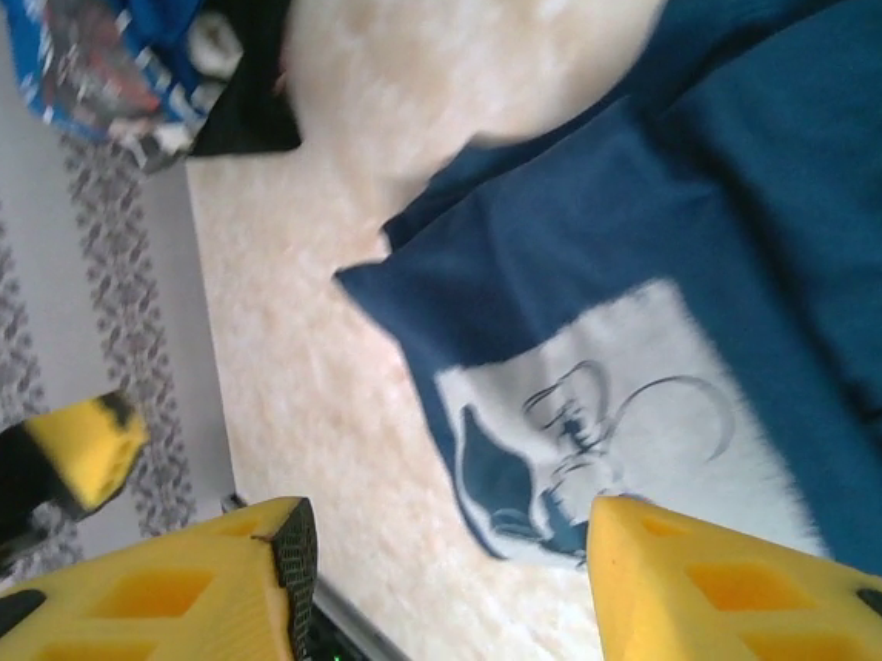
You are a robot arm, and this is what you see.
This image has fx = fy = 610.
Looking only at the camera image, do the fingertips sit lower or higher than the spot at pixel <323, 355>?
lower
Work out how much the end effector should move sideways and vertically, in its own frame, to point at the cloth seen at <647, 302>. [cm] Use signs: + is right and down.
7.5, 2.8
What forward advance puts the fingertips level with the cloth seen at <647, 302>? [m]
0.135
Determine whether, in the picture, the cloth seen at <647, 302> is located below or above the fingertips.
above
